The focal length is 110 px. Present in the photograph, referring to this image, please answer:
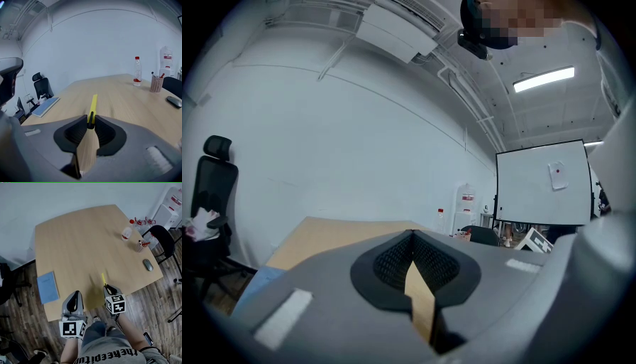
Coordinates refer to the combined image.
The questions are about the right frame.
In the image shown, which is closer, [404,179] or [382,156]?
[382,156]

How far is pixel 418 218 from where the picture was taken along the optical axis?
4.046 ft

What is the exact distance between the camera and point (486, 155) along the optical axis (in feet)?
9.27

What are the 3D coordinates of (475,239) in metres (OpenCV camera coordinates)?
(0.629, 0.570, 0.856)

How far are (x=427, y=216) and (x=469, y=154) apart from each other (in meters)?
1.67

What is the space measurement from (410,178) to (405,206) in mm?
310

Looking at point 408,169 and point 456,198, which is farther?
point 456,198

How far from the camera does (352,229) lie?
2.064 feet

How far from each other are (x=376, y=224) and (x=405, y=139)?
91.7 cm

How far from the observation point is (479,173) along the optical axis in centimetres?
239.8

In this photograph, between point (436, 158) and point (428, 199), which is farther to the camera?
point (436, 158)

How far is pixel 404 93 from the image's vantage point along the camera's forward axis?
118.2cm

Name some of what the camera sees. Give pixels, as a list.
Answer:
- strip light (544, 79)

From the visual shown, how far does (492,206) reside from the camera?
3097 millimetres

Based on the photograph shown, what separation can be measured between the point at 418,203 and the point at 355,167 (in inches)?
30.94

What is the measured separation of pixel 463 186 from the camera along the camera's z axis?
1.70m

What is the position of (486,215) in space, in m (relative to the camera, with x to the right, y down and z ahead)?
(1.966, 0.909, 2.350)

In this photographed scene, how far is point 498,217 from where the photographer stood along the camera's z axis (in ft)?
3.39
